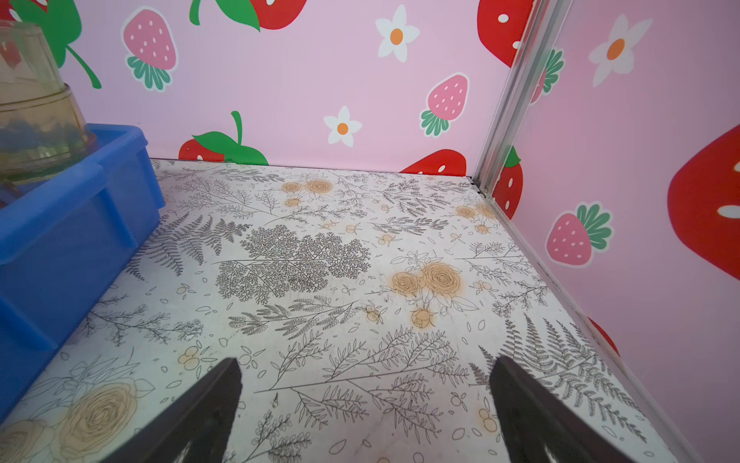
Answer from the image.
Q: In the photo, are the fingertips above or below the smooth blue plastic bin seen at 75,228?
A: below
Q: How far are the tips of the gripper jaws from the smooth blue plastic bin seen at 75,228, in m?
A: 0.244 m
